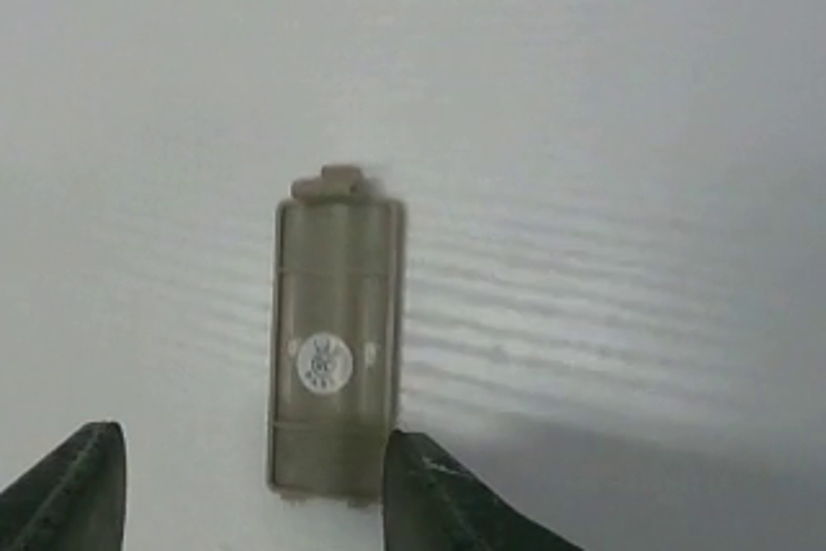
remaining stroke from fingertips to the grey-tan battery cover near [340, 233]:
52 millimeters
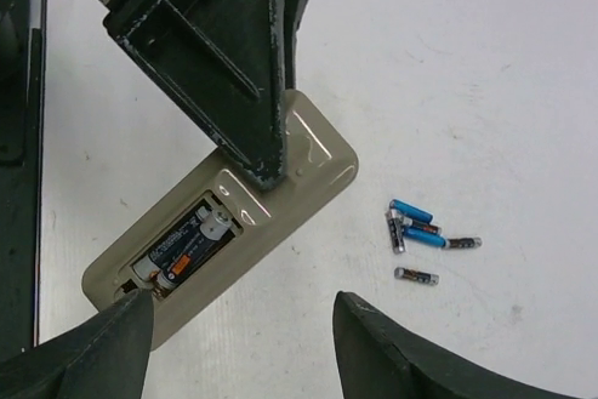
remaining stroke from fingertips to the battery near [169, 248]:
51 millimeters
